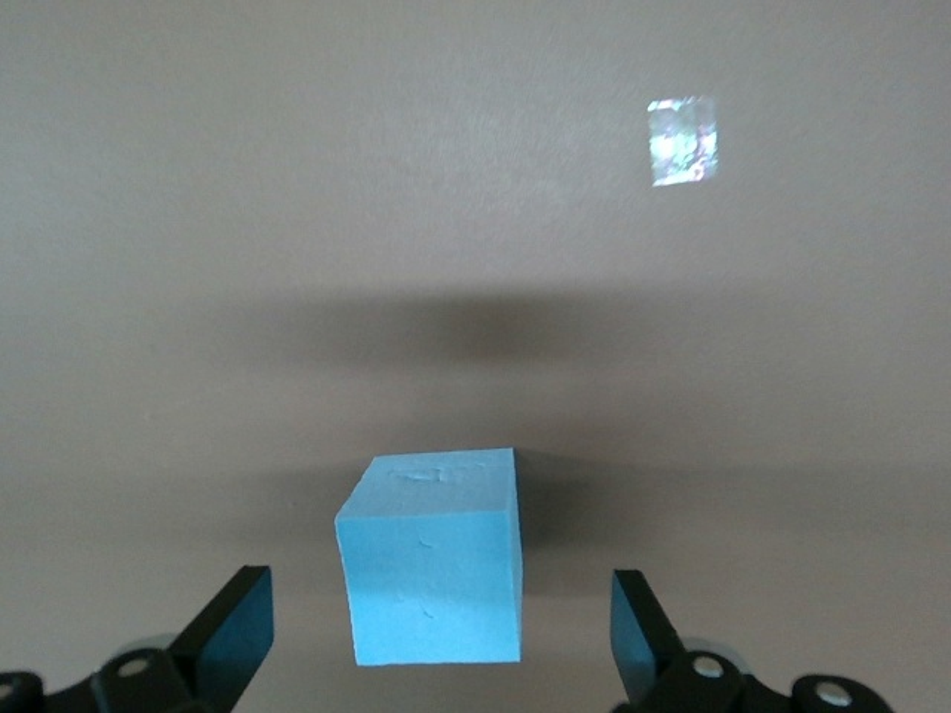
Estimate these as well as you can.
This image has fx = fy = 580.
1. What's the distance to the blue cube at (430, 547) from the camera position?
About 7.4 inches.
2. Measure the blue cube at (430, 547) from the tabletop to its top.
About 2.8 inches.
